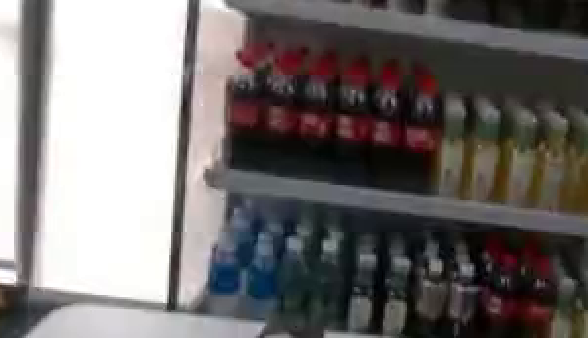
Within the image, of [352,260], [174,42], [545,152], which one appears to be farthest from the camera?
[174,42]

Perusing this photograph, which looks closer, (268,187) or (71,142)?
(268,187)

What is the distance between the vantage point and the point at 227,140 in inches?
53.68

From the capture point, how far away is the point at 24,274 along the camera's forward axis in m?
2.12

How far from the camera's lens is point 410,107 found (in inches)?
50.50

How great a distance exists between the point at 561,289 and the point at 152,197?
1.22 m

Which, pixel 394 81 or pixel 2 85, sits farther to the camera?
pixel 2 85

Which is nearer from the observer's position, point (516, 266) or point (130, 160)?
point (516, 266)

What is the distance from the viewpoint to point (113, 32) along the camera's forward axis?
6.352ft

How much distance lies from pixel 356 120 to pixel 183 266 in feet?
1.42

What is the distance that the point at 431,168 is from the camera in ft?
4.32

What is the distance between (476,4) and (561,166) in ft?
1.21

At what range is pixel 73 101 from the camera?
6.556ft

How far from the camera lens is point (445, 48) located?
60.78 inches

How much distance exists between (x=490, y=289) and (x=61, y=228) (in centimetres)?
133.1

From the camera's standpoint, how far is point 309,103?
1298mm

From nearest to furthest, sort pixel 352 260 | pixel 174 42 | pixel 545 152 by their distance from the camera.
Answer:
pixel 545 152 < pixel 352 260 < pixel 174 42

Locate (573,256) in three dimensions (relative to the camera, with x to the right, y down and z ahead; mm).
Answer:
(657, 208, 1443)

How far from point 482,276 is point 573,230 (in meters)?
0.21

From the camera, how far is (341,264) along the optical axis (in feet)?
4.47

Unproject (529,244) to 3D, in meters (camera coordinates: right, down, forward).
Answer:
(0.518, 0.168, 1.362)

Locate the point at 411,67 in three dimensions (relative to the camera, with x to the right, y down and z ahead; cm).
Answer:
(27.1, -23.1, 145.4)

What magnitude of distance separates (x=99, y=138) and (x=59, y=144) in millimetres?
116
